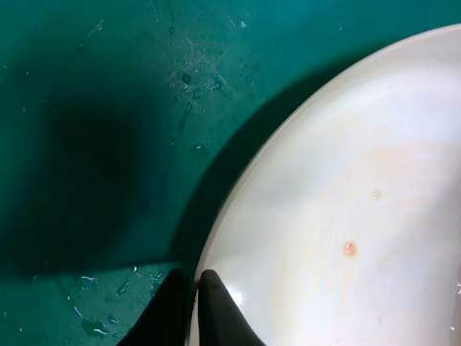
The camera sees the plate at column 364, row 183 at a depth of 11.5 cm.
Compared with the fingertips, the plate at column 364, row 183 sits off to the side by 6.4 cm right.
